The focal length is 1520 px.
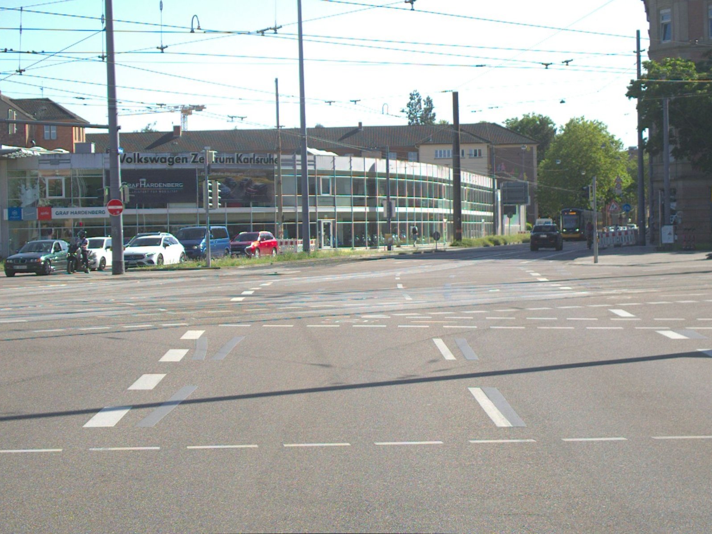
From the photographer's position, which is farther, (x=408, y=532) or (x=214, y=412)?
(x=214, y=412)

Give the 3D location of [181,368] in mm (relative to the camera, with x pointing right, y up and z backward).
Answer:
(-1985, -1147, -17317)

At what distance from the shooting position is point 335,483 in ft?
31.4

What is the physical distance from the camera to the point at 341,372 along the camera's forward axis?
16847 mm

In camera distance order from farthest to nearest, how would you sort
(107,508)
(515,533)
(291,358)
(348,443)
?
(291,358)
(348,443)
(107,508)
(515,533)

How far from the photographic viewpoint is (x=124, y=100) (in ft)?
180

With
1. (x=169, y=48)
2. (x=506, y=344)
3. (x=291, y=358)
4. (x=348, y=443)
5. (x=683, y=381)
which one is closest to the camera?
(x=348, y=443)

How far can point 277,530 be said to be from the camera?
7.98m

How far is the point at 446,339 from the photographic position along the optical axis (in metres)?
21.0

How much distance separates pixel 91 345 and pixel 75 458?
948cm

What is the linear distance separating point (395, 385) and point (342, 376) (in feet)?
3.29

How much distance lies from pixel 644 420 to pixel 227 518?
559 centimetres

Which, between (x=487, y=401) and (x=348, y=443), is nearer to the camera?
(x=348, y=443)

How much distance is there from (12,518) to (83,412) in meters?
5.10

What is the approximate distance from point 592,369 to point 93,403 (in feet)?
19.7

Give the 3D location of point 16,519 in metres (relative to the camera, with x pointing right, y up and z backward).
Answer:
(-1.86, -1.37, -8.31)

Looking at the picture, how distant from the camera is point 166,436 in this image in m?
11.8

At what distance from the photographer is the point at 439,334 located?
21.9m

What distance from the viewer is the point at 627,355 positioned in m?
18.8

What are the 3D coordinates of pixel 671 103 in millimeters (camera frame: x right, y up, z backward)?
(16429, 8451, -79804)

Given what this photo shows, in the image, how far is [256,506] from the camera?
28.7 feet

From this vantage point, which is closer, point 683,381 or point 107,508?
point 107,508

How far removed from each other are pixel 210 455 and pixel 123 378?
18.7ft
